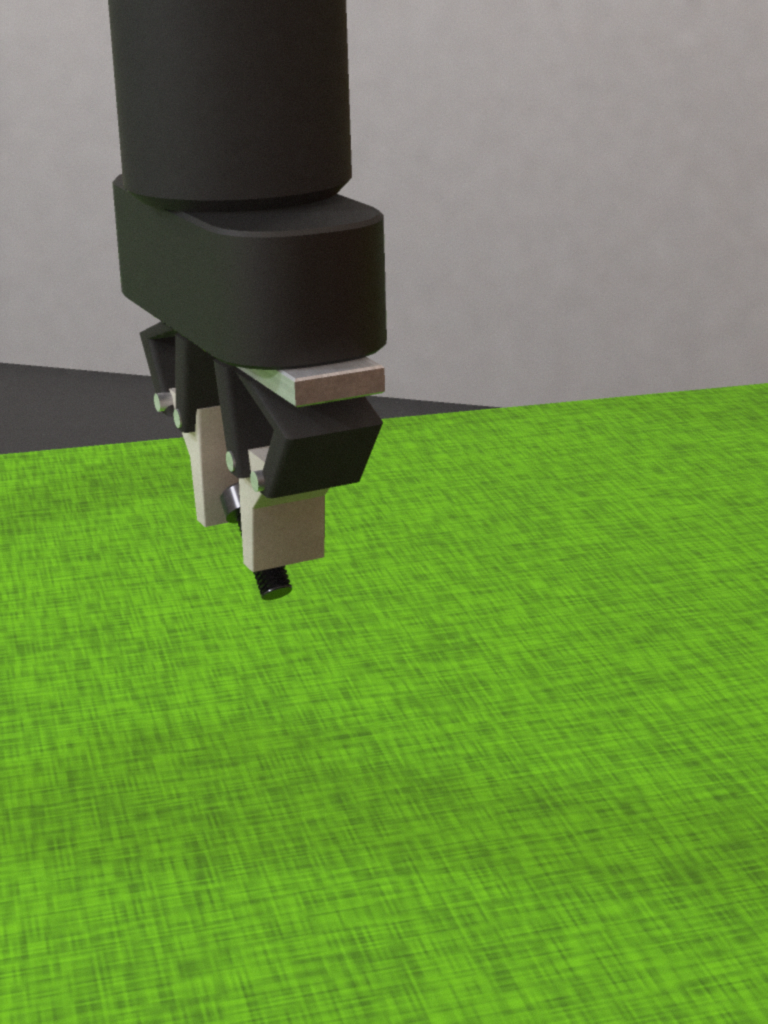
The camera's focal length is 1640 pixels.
How far apart are the spot at pixel (400, 313) and the spot at pixel (705, 762) in real space, point to point?
Options: 330 cm | 700 cm
-> 330 cm
does the spot at pixel (400, 313) exceed 500 cm in distance from the camera
Options: Yes | No
-> No
How much more depth does the spot at pixel (39, 449) have than the spot at pixel (361, 246)?
Options: 532 cm | 328 cm | 202 cm | 124 cm
-> 328 cm
Calculate the distance from the spot at pixel (39, 449) to the spot at pixel (217, 52).
Options: 561 cm | 201 cm | 120 cm | 336 cm
-> 336 cm
